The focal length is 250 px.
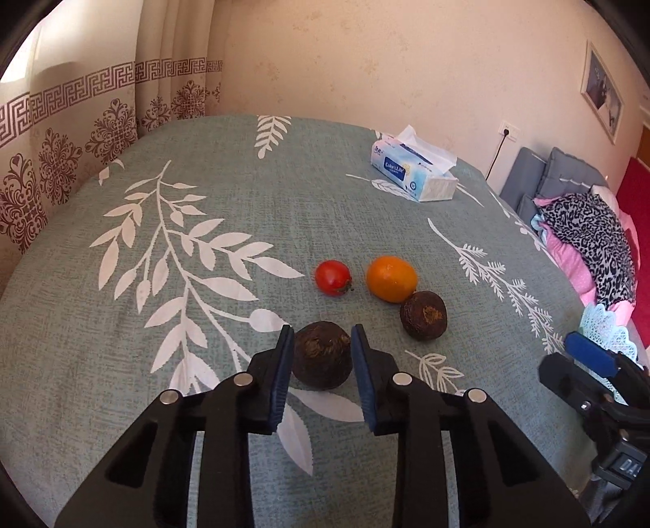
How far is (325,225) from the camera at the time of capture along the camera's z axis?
0.836 feet

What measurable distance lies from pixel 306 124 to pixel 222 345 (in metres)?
0.433

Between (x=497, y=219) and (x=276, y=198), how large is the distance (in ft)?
1.268

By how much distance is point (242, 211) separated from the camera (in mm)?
247

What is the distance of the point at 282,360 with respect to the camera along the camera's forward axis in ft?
0.306

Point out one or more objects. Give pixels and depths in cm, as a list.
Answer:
- dark brown round fruit (321, 355): 13.3 cm
- tissue pack (412, 168): 32.2 cm
- grey-green leaf-print cloth (203, 284): 18.0 cm
- red tomato (332, 278): 18.6 cm

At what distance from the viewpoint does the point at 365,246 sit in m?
0.246

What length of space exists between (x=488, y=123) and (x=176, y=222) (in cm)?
156.5

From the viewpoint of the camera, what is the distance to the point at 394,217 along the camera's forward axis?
289 mm

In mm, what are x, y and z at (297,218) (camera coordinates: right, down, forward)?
(-26, -52, 254)

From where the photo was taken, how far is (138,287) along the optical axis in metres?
0.161

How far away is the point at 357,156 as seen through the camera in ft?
1.334

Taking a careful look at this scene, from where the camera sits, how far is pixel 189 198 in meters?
0.246

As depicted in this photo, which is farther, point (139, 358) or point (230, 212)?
point (230, 212)

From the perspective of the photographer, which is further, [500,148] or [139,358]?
[500,148]

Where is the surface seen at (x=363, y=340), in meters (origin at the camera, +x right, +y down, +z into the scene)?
(0.018, 0.032, 0.106)

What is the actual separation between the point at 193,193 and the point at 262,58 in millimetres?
956

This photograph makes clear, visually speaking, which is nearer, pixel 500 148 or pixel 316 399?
pixel 316 399
